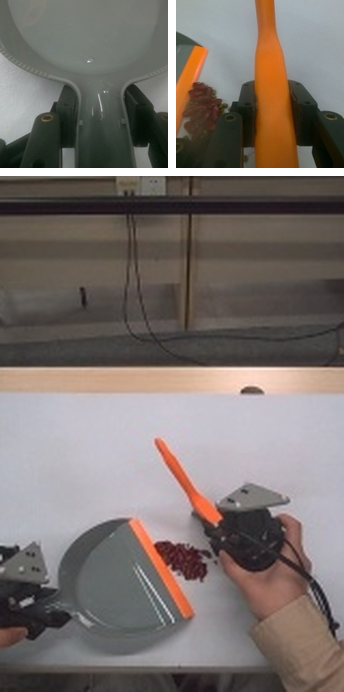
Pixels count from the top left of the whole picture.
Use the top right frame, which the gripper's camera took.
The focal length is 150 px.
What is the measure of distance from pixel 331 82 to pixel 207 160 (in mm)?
172

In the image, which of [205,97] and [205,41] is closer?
[205,97]

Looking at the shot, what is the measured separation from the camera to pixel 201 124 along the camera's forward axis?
141 millimetres

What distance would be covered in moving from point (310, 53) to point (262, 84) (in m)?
0.138

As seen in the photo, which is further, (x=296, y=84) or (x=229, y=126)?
(x=296, y=84)

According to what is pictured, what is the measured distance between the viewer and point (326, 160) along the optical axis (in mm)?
62

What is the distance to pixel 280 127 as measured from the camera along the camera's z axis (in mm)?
77

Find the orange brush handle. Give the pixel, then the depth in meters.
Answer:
[270,98], 0.087 meters

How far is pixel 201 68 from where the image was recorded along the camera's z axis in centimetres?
17.9

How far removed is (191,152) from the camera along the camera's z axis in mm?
55

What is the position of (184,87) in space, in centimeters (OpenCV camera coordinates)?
(-8.2, 0.4, 16.2)

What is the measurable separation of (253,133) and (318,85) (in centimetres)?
12.6

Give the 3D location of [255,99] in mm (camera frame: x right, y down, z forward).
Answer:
(-3, 9, 89)

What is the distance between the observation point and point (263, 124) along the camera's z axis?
0.260 feet

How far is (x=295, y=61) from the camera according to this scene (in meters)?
0.197

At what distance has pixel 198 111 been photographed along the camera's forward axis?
14.8 cm

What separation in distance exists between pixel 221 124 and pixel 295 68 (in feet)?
0.472

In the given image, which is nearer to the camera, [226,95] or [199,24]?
[226,95]
